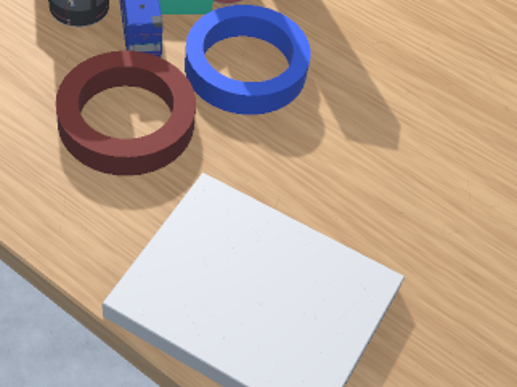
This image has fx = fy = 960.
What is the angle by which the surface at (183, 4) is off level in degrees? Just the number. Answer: 90
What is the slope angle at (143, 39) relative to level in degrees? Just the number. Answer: 90
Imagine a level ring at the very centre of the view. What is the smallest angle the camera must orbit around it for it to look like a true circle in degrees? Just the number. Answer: 36
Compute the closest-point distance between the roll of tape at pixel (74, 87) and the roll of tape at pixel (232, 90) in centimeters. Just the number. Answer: 1.0
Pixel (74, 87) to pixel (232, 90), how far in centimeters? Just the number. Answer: 12.6
